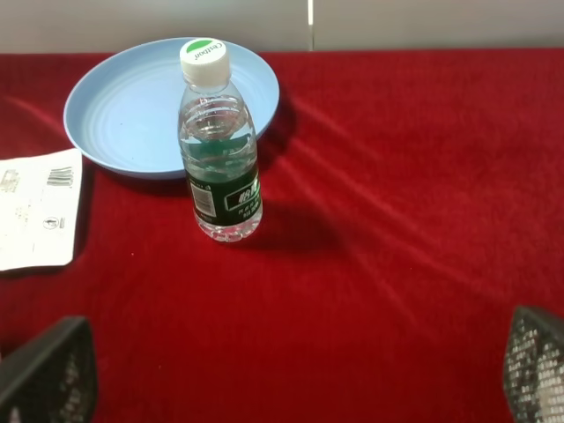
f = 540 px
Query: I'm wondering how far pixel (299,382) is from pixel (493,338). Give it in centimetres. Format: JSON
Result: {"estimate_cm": 14.9}
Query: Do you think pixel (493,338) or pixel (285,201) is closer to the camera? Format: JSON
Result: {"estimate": "pixel (493,338)"}
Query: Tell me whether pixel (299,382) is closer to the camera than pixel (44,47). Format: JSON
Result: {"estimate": true}
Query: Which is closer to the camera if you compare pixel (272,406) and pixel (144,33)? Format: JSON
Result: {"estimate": "pixel (272,406)"}
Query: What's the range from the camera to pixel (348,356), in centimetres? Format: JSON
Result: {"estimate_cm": 40.2}
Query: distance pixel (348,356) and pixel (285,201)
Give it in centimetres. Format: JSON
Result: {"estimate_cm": 16.3}
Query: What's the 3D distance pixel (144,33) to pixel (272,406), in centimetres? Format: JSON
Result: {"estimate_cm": 50.8}
